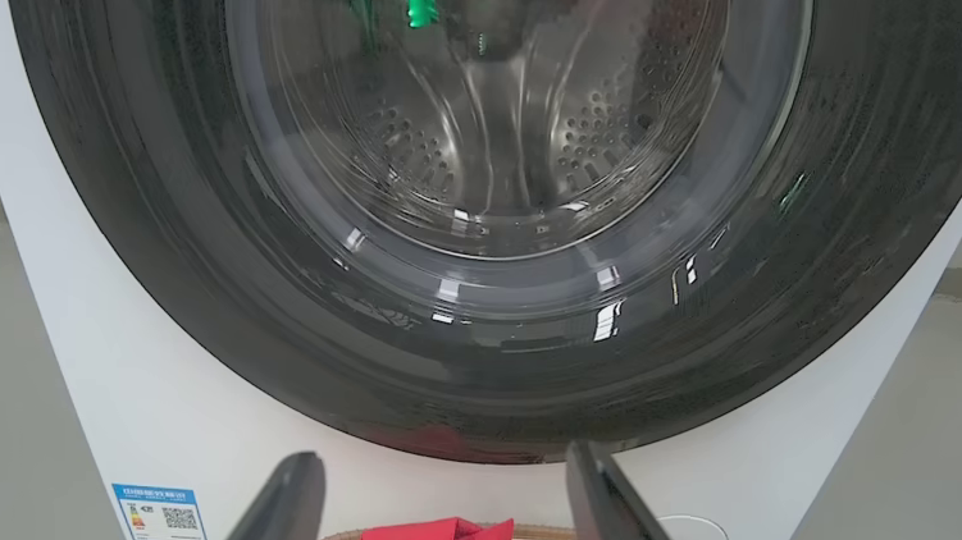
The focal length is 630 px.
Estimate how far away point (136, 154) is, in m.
0.306
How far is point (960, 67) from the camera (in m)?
0.275
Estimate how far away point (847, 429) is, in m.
0.455
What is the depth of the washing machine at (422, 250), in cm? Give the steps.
Actual size ≈ 55.5 cm
Opposite edges: (19, 250), (952, 250)
Size in the image = 952 - 19 = 933 px
Depth = focal length × actual size / size in the image = 630 × 55.5 / 933 = 37.5 cm
